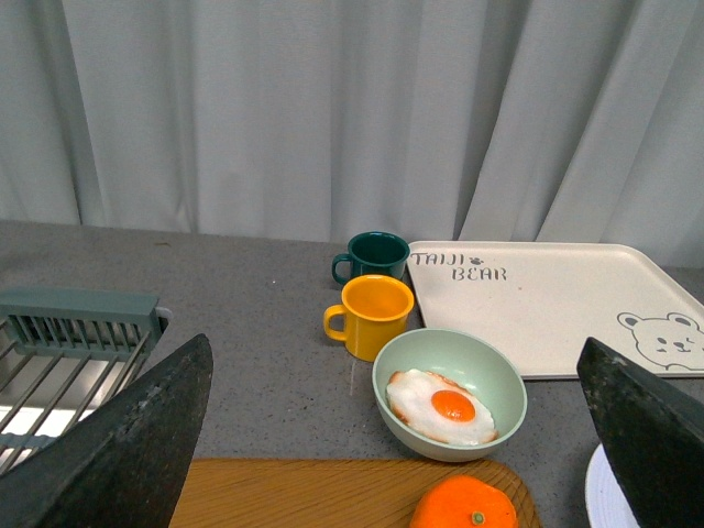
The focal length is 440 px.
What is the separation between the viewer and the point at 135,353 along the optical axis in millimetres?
522

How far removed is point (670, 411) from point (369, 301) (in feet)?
1.372

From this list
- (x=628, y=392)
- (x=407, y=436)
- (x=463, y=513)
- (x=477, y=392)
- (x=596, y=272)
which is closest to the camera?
(x=628, y=392)

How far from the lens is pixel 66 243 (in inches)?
25.78

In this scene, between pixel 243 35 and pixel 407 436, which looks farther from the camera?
pixel 243 35

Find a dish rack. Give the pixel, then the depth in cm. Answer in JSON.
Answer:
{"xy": [66, 342], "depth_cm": 55.4}

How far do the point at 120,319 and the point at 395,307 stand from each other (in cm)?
33.1

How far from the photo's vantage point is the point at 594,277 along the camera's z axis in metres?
0.640

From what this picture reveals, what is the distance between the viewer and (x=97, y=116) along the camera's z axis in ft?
1.895

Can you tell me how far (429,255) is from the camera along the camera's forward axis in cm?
66.5

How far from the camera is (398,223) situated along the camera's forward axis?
67.2cm

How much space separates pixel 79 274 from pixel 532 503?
1.954 feet

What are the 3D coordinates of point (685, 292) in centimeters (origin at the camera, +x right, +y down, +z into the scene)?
(46.0, 3.0, 59.7)

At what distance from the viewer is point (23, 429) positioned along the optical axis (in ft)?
1.446

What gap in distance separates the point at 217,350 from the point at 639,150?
1.980 ft

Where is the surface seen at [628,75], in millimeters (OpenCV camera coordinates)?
(331, -233, 519)

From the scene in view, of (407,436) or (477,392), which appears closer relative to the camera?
(407,436)

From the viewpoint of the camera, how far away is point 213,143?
608 millimetres
